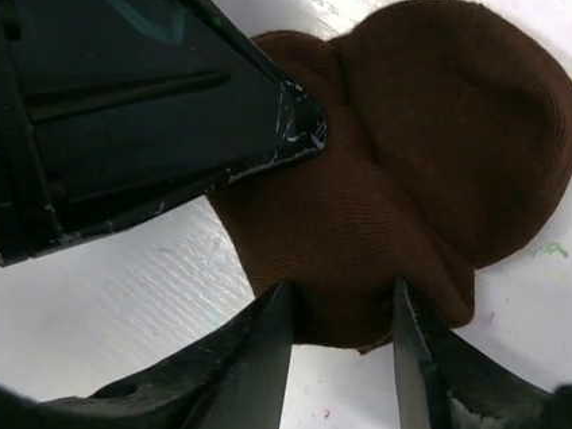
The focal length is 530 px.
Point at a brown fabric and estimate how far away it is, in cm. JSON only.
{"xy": [444, 166], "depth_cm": 15.3}
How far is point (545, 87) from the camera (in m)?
0.137
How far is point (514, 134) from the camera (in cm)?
14.5
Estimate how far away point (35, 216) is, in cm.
8.6
